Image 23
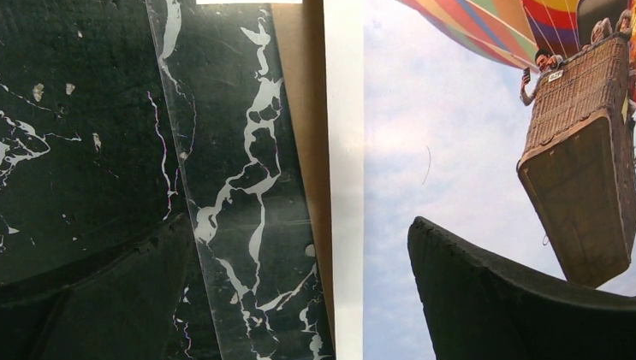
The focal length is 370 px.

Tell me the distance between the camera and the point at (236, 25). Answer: It's about 15.9 centimetres away.
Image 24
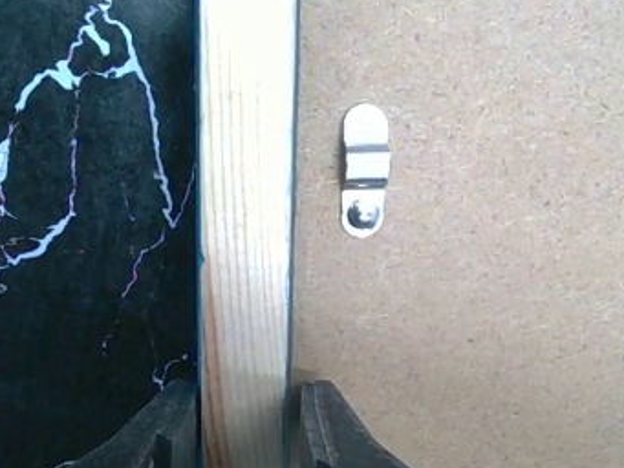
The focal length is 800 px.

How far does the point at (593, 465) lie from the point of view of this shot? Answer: I'd estimate 17.0 centimetres.
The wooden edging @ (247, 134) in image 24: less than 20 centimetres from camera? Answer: yes
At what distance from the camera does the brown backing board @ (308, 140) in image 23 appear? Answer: Somewhere near 18.6 centimetres.
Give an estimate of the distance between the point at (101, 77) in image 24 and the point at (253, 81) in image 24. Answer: approx 2.7 centimetres
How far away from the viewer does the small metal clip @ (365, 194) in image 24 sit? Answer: Around 14.7 centimetres.
